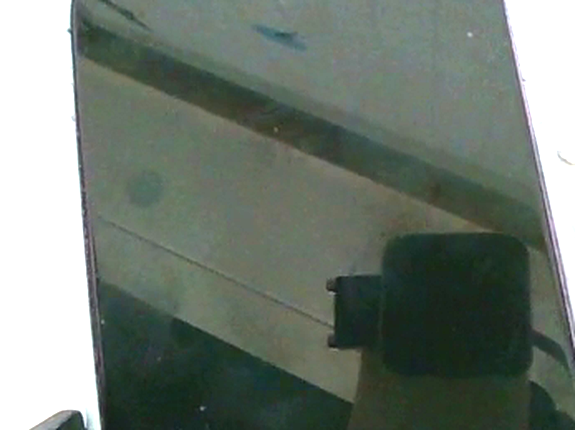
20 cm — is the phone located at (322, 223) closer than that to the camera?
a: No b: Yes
b
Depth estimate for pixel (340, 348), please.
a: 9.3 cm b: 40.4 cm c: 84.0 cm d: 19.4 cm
a
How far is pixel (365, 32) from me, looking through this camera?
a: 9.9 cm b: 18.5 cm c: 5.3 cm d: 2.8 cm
a
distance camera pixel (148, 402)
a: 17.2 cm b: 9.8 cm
b
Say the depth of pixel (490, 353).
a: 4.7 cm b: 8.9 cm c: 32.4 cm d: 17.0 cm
b
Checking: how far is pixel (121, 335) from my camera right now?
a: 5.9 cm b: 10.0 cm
b
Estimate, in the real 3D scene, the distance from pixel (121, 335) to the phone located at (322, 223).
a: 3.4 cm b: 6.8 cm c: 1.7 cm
a
